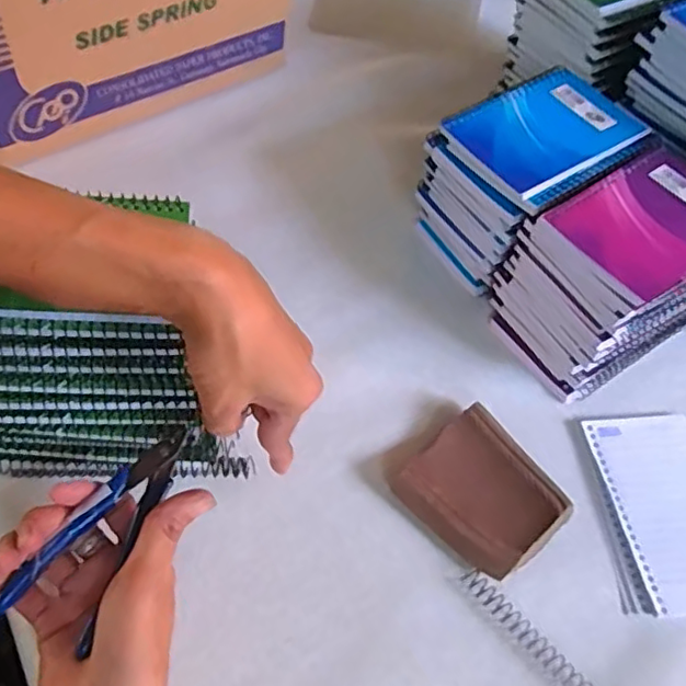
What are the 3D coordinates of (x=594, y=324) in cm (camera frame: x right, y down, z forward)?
(16.0, -1.2, 44.3)

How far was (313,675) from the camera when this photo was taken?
1.219 feet

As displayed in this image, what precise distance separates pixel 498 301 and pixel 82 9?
1.253 ft

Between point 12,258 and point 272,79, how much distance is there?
456 mm

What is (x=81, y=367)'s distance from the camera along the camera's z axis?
0.334 metres

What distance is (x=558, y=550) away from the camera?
1.426 feet

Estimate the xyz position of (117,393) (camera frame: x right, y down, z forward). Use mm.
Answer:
(-122, 28, 347)

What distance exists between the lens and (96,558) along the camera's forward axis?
1.109 ft

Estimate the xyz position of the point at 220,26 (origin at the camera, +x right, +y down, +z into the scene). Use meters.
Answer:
(-0.107, -0.273, 0.562)

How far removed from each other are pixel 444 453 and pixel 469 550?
2.41 inches

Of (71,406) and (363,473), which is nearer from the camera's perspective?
(71,406)

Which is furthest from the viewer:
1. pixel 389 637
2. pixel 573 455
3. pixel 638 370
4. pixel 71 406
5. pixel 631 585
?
pixel 638 370

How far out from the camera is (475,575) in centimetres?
41.4

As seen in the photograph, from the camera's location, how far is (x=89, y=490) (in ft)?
1.117

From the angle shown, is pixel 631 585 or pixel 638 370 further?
pixel 638 370

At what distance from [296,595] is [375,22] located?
59.9cm

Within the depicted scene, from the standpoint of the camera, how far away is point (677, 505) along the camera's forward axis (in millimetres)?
464

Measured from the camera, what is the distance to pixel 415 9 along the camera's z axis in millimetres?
748

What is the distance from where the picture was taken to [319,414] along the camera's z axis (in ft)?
1.508

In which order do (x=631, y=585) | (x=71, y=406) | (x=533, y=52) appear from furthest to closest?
(x=533, y=52)
(x=631, y=585)
(x=71, y=406)

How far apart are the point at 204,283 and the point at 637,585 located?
1.105 feet

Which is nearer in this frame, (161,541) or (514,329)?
(161,541)

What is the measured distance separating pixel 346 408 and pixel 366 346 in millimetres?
55
